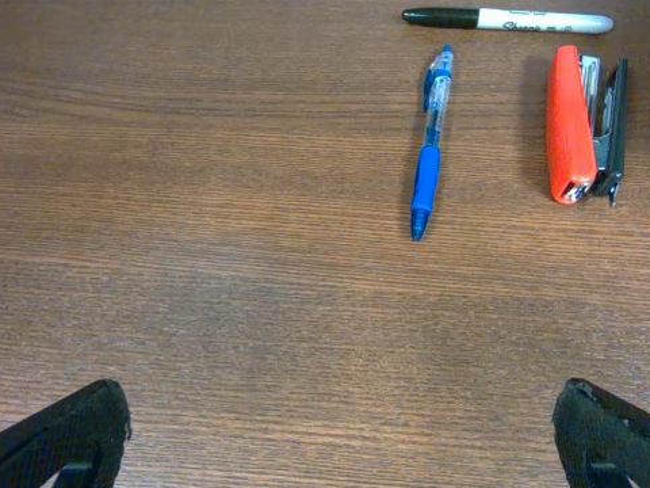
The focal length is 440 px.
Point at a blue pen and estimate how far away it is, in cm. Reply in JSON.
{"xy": [436, 82], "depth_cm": 26.8}
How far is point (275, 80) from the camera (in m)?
0.288
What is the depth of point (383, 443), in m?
0.185
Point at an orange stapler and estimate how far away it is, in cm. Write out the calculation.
Pixel: (584, 124)
Edges: (547, 124), (624, 126)
Size in the image = sqrt((624 - 547)^2 + (126 - 124)^2) = 77 px
True size: about 4.1 cm
Distance = focal length * true size / size in the image = 440 * 4.1 / 77 = 23.4 cm
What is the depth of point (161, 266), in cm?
23.0
